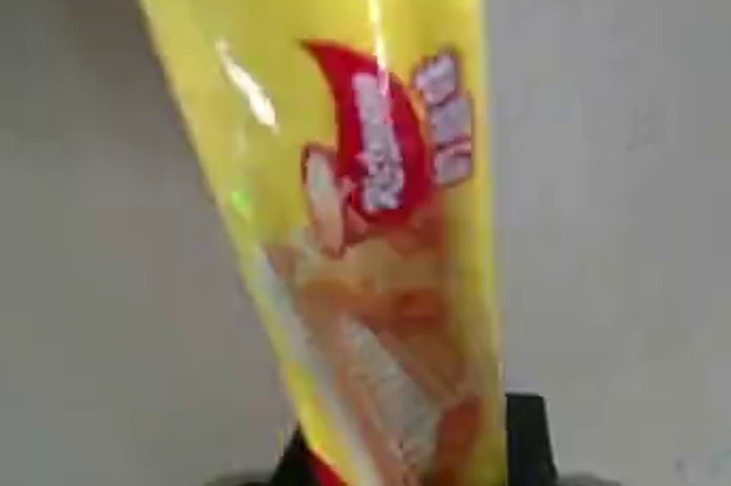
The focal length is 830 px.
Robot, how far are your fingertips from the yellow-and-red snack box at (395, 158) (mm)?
Close to 91 millimetres.
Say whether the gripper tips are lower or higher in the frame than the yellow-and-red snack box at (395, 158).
The gripper tips are lower in the frame.
